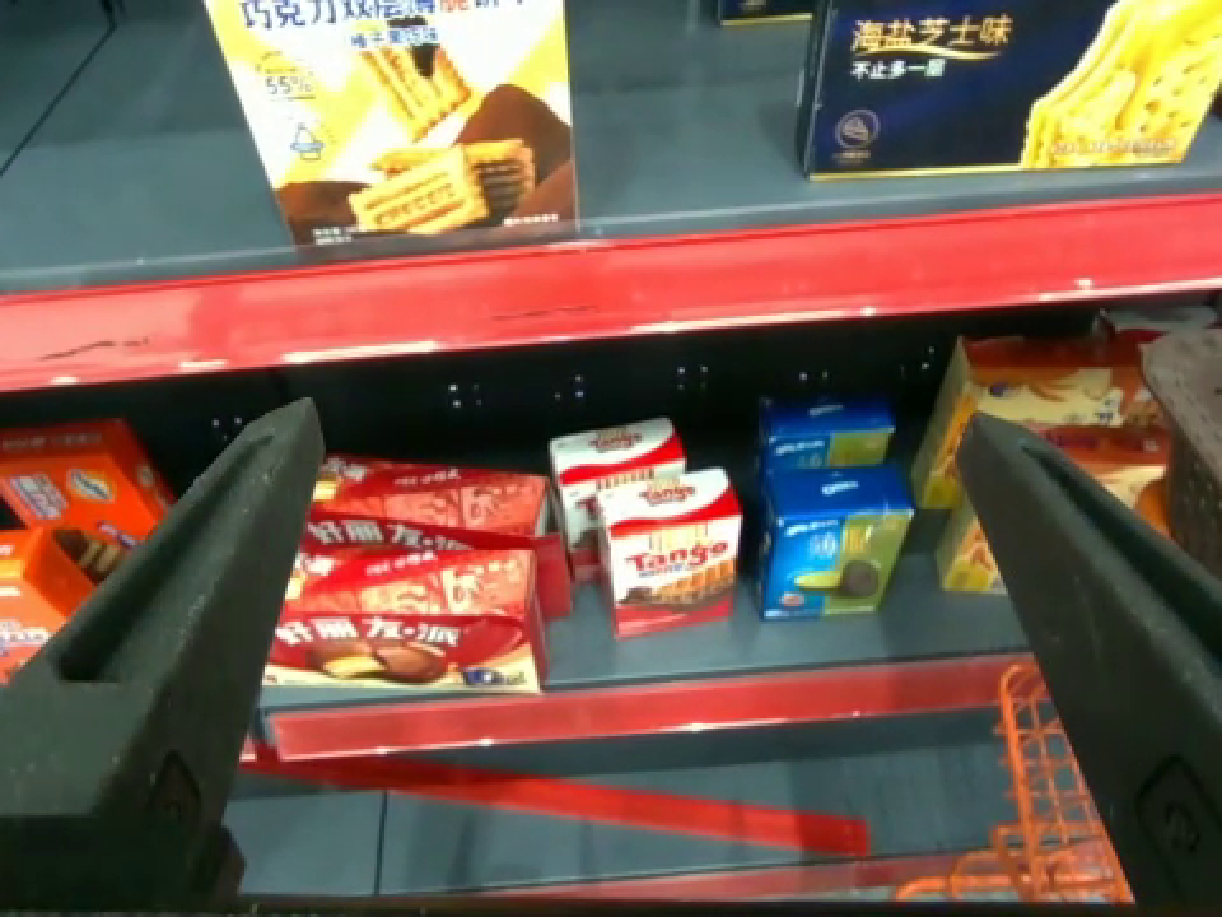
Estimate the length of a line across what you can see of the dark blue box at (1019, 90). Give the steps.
Actual span ≈ 16.5 cm
Endpoints: (803, 90), (1218, 90)
Span in pixels = 1218 - 803 = 415 px
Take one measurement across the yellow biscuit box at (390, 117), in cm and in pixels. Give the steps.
Actual span ≈ 11.2 cm
Endpoints: (247, 122), (572, 111)
Span in pixels = √((572 - 247)² + (122 - 111)²) = 325 px
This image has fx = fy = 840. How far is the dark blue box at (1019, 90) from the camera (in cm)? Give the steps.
Depth = focal length × actual span / span in pixels = 840 × 16.5 / 415 = 33.4 cm
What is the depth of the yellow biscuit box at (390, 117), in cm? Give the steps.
Depth = focal length × actual span / span in pixels = 840 × 11.2 / 325 = 28.9 cm
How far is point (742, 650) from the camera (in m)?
0.65
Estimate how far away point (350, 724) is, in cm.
65.1
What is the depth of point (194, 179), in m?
0.38
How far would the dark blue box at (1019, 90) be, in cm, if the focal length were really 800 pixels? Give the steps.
Depth = focal length × actual span / span in pixels = 800 × 16.5 / 415 = 31.8 cm
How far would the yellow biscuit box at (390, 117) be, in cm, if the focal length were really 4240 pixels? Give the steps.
Depth = focal length × actual span / span in pixels = 4240 × 11.2 / 325 = 146.1 cm
